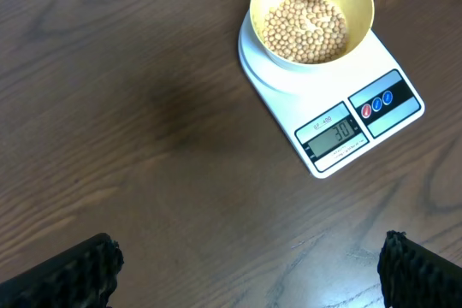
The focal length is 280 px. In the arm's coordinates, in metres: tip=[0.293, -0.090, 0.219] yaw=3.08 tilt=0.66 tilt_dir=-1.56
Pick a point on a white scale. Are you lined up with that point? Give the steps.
White scale: at (341, 107)
Where the gripper would land if it went straight down: (262, 224)
Error right in the picture ≈ 0.089 m
Error up in the picture ≈ 0.129 m
Picture right, in the arm's axes = (cos(yaw), sin(yaw)) = (cos(3.08), sin(3.08)) = (-0.998, 0.062)
Picture up, in the arm's axes = (-sin(yaw), cos(yaw)) = (-0.062, -0.998)
Move = error right * picture right + error up * picture up = 0.089 * (-0.998, 0.062) + 0.129 * (-0.062, -0.998) = (-0.097, -0.123) m
New position = tip + move = (0.293, -0.090) + (-0.097, -0.123) = (0.196, -0.213) m
Distance to move = sqrt((-0.097)^2 + (-0.123)^2) = 0.157 m
Lined up (within 0.02 m)? 0.157 >= 0.02, so no
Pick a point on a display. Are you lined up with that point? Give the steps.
Display: at (340, 132)
Where the gripper would land if it went straight down: (262, 224)
Error right in the picture ≈ 0.087 m
Error up in the picture ≈ 0.102 m
Picture right, in the arm's axes = (cos(yaw), sin(yaw)) = (cos(3.08), sin(3.08)) = (-0.998, 0.062)
Picture up, in the arm's axes = (-sin(yaw), cos(yaw)) = (-0.062, -0.998)
Move = error right * picture right + error up * picture up = 0.087 * (-0.998, 0.062) + 0.102 * (-0.062, -0.998) = (-0.093, -0.096) m
New position = tip + move = (0.293, -0.090) + (-0.093, -0.096) = (0.200, -0.186) m
Distance to move = sqrt((-0.093)^2 + (-0.096)^2) = 0.134 m
Lined up (within 0.02 m)? 0.134 >= 0.02, so no
